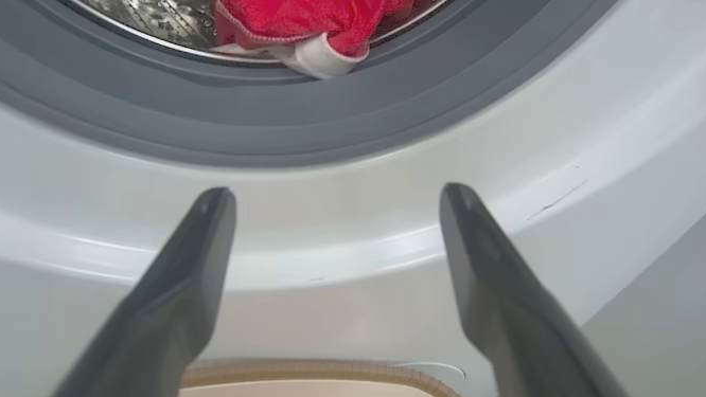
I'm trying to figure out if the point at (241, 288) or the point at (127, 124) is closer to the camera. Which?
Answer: Closer: the point at (127, 124)
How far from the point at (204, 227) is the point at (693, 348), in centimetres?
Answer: ~80.6 centimetres
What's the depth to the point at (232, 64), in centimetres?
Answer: It's roughly 27.9 centimetres from the lens.
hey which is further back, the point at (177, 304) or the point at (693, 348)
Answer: It's the point at (693, 348).
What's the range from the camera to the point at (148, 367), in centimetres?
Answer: Its depth is about 7.3 centimetres.
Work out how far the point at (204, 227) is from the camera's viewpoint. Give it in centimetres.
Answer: Looks like 9.2 centimetres.
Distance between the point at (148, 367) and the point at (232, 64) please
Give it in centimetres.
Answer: Estimated: 23.2 centimetres.
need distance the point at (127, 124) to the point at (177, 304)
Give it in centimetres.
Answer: About 17.3 centimetres apart.
